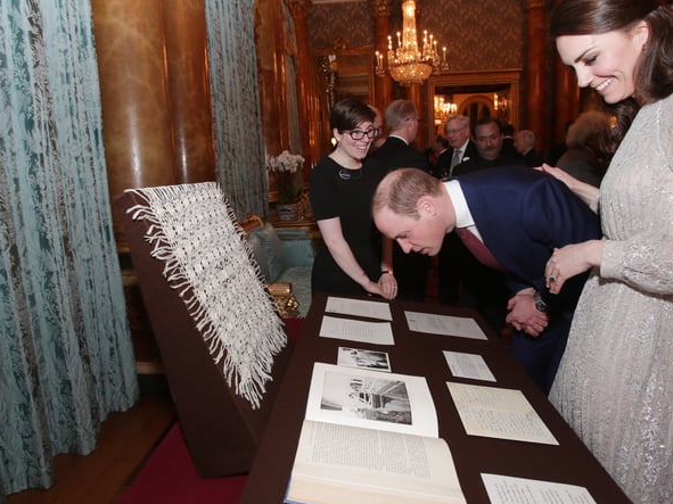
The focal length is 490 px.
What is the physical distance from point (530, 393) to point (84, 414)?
6.41ft

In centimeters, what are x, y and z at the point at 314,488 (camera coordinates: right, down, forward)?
(-3, 34, 71)

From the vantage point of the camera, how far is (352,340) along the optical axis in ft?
4.57

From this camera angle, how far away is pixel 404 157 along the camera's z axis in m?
2.82

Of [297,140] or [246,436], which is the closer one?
[246,436]

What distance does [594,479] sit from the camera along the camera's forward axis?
2.62 feet

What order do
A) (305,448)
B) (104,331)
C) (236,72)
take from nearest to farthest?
(305,448)
(104,331)
(236,72)

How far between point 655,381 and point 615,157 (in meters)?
0.53

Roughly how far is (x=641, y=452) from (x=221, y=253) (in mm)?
1143

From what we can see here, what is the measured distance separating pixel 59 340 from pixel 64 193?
0.66 meters

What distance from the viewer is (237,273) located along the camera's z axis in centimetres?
141

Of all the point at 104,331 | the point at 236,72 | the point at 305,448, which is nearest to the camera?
the point at 305,448

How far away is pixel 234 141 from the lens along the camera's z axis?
183 inches

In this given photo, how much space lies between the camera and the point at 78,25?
239cm

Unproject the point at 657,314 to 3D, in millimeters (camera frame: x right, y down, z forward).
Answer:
(732, 142, 1102)

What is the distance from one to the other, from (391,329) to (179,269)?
0.70m

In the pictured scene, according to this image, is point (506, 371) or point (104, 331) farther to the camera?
point (104, 331)

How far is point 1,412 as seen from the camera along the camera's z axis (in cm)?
186

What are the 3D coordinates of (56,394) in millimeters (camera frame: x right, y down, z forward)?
(-1214, 616, 2159)

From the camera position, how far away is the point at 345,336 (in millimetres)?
1423

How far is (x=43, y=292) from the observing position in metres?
2.08

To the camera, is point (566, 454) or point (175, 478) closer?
point (566, 454)

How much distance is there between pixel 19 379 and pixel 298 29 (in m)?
8.32
